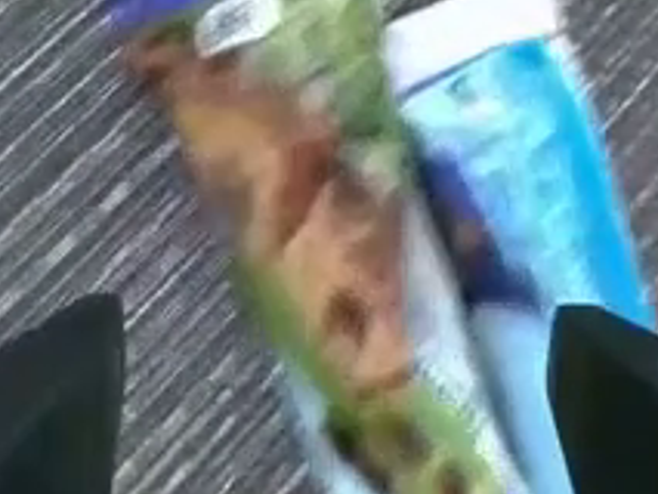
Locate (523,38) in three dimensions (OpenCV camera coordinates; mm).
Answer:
(31, -34, 160)

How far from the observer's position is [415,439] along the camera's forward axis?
157 millimetres

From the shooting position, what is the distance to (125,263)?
153mm

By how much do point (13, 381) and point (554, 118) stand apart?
0.106 meters

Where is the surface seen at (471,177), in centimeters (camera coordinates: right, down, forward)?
(2.2, -1.1, 15.7)

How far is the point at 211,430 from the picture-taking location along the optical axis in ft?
0.532

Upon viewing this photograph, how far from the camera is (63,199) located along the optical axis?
0.485ft

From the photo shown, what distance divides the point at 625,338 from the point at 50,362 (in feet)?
0.175

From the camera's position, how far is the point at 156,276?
0.155 metres

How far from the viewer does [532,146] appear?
160 millimetres

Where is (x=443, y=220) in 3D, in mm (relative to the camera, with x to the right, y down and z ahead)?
(18, -4, 158)

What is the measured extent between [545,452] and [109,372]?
0.091m

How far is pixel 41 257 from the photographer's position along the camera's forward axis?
0.147 m

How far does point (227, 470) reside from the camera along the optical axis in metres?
0.164

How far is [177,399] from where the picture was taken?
0.159 metres
